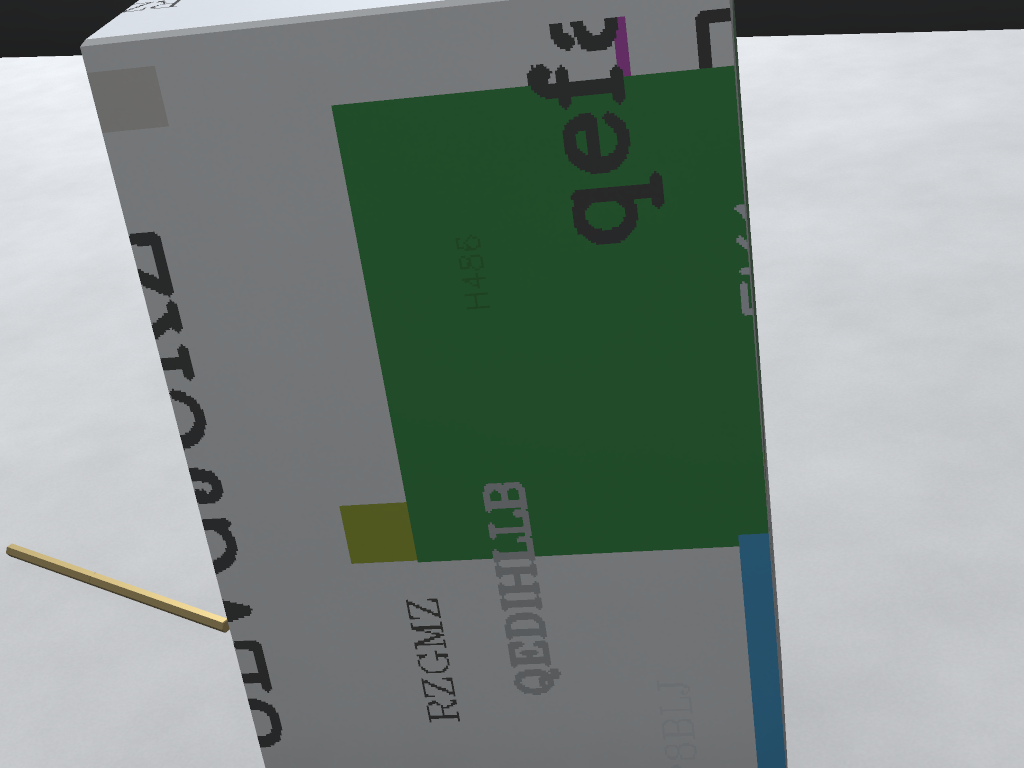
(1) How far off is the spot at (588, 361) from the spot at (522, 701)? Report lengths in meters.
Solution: 0.068
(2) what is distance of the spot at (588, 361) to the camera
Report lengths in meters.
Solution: 0.246
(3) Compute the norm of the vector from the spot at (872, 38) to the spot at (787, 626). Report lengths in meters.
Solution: 0.490
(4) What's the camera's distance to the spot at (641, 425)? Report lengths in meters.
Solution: 0.250
